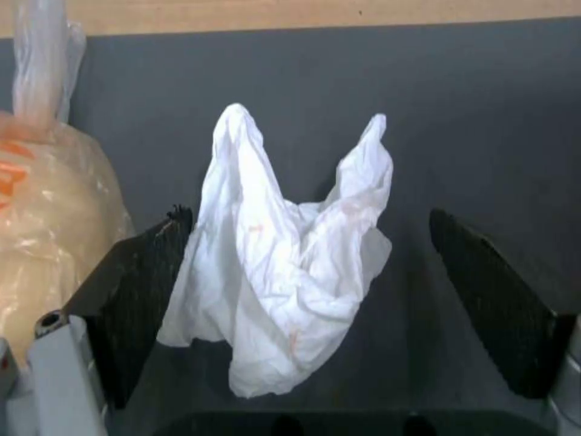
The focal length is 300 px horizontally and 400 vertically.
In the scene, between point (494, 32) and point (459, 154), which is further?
point (494, 32)

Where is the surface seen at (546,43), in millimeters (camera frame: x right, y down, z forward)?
(172, -88, 197)

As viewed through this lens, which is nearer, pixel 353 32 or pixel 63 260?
pixel 63 260

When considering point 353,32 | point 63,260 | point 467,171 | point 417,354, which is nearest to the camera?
point 63,260

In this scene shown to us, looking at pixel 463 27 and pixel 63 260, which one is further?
pixel 463 27

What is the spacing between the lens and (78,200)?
9.6cm

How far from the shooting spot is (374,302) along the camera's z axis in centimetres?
12.4

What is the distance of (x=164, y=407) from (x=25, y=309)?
5.7 cm

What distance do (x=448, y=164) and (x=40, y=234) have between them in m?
0.172

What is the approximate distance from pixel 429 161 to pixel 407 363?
3.16 inches

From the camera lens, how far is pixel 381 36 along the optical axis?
199mm

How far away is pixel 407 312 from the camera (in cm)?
12.2

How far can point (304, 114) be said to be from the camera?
163 millimetres

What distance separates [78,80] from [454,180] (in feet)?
0.687

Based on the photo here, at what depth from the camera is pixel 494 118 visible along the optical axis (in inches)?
6.65

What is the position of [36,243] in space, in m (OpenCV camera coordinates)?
(-0.073, 0.006, 0.083)

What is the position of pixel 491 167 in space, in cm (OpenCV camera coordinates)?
(10.5, -1.9, 15.4)

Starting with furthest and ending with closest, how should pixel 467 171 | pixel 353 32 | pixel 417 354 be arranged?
1. pixel 353 32
2. pixel 467 171
3. pixel 417 354

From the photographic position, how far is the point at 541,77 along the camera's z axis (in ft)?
0.600

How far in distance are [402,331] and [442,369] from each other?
0.059ft

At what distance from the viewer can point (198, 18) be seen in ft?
0.654

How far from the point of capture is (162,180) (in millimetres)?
139

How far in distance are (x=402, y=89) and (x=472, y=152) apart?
0.048m
